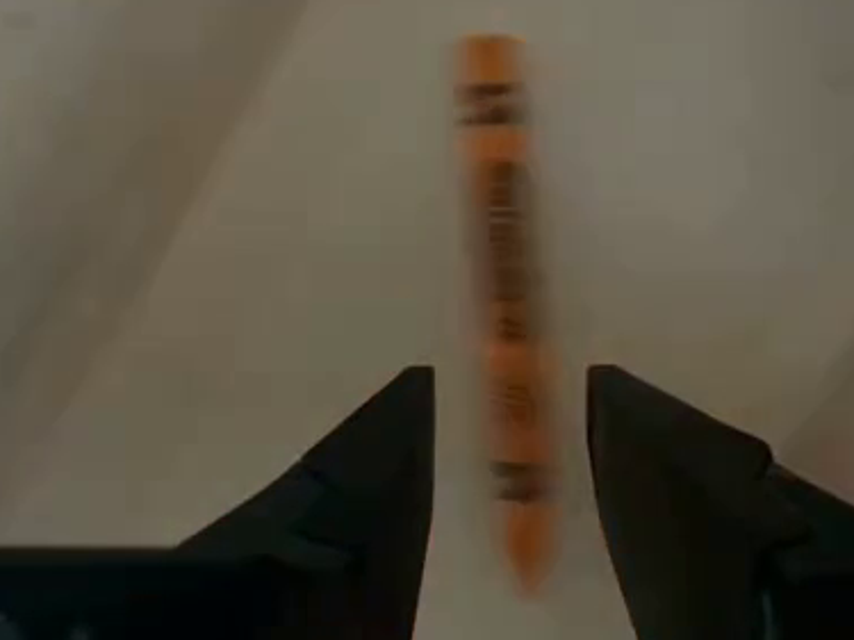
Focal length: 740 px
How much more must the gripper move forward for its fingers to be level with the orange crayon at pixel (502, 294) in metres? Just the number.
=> 0.023
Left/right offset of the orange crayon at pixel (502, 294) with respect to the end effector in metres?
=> left by 0.003
